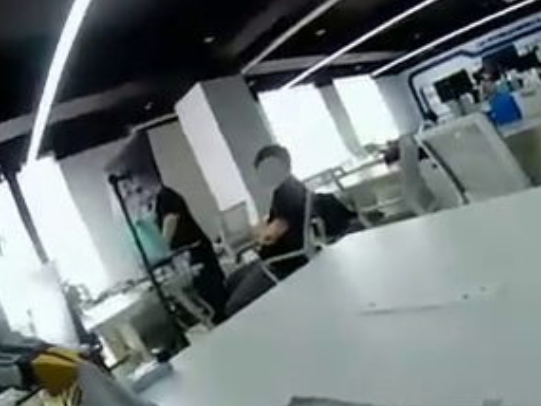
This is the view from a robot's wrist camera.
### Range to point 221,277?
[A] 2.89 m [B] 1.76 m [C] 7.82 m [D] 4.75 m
[A] 2.89 m

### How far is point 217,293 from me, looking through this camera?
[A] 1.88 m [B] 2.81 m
[B] 2.81 m

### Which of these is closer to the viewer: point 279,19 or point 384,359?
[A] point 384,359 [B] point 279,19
[A] point 384,359

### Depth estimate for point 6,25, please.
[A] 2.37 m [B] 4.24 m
[A] 2.37 m

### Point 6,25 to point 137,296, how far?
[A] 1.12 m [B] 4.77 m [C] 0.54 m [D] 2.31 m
[D] 2.31 m

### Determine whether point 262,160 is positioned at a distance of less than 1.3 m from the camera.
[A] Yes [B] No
[B] No

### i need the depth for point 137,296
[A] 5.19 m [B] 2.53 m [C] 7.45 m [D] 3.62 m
[B] 2.53 m

